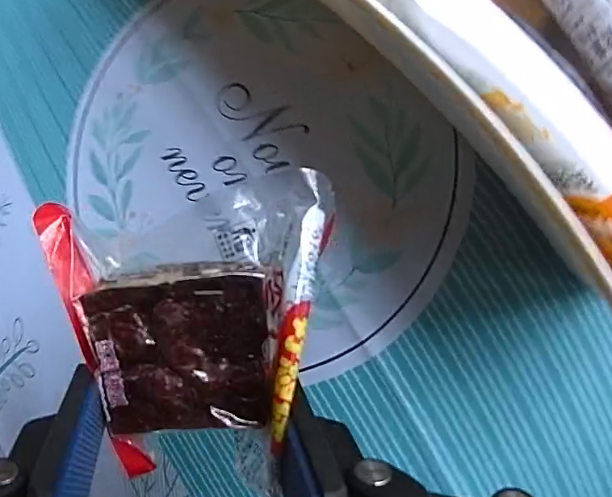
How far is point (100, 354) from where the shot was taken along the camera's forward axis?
102 millimetres

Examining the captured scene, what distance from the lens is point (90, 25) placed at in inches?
9.33

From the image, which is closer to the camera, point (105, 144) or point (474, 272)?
point (474, 272)

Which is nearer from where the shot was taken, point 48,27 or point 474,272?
point 474,272

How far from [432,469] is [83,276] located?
6.09 inches

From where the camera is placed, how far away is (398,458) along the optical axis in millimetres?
187

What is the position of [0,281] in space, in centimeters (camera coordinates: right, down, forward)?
(-18.8, 2.1, 26.5)

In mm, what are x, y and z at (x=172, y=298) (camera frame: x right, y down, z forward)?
(-28, 11, 102)

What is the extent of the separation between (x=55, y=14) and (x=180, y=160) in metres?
0.14

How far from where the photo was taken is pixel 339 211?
19.5 cm

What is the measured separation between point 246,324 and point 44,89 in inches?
8.92

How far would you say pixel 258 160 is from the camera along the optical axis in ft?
0.68

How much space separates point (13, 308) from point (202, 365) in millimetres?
219

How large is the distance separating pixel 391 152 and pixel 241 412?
0.12 metres

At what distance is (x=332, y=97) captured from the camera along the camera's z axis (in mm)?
194

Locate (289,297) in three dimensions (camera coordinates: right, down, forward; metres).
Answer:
(-0.003, 0.009, 0.093)

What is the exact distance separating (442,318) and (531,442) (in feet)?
0.21

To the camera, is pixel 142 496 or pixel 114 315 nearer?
pixel 114 315

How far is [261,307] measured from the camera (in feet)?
0.35

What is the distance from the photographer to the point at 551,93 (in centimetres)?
10.4

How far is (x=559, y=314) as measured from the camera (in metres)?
0.17

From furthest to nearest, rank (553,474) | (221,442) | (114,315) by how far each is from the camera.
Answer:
(221,442), (553,474), (114,315)

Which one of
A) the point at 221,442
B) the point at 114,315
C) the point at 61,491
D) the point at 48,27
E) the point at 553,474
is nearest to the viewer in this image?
the point at 61,491
